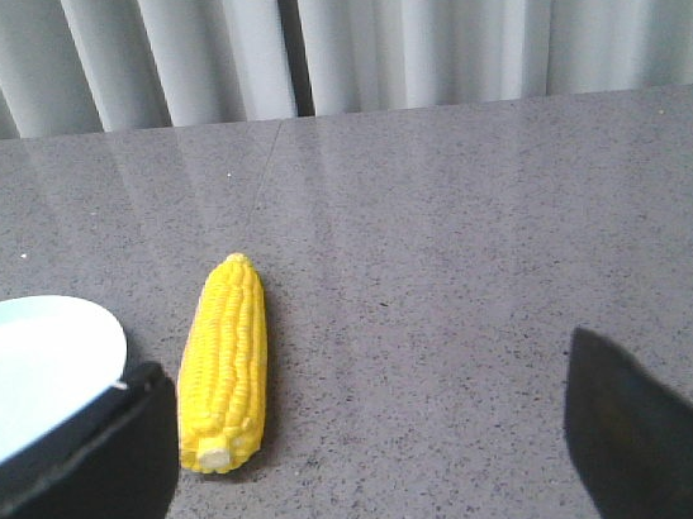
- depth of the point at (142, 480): 4.0 inches
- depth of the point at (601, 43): 27.7 inches
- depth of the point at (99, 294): 19.6 inches
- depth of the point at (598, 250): 18.5 inches
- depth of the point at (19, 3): 27.8 inches
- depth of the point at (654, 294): 16.7 inches
